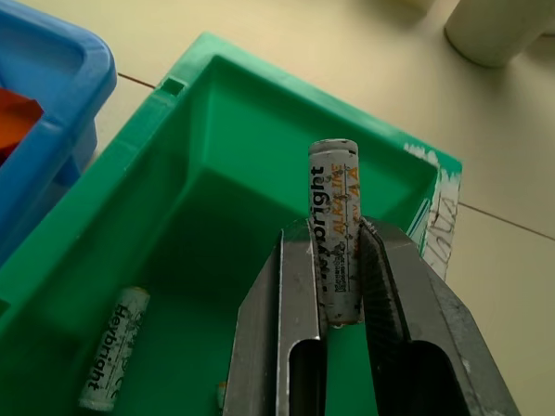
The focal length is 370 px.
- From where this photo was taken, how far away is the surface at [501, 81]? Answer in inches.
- approximately 15.1 in
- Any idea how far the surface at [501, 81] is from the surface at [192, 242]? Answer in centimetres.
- approximately 36.9 cm
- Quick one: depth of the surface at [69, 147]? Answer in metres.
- approximately 0.140 m
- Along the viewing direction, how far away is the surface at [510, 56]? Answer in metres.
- approximately 0.380 m
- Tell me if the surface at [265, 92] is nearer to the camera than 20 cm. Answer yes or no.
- yes
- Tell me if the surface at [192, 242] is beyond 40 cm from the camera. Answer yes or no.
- no
